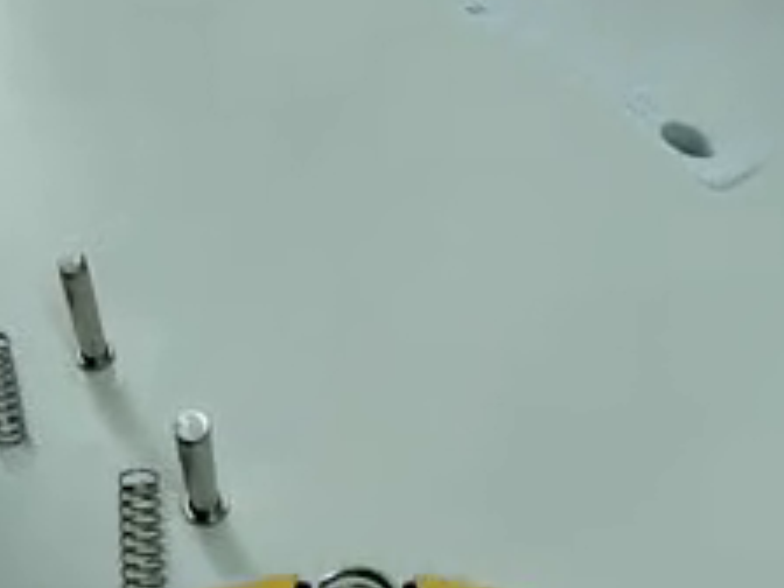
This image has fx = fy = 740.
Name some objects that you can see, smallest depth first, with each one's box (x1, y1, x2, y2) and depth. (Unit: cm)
silver metal pin: [175, 410, 228, 525]; 21.7 cm
silver metal pin: [60, 252, 112, 371]; 26.3 cm

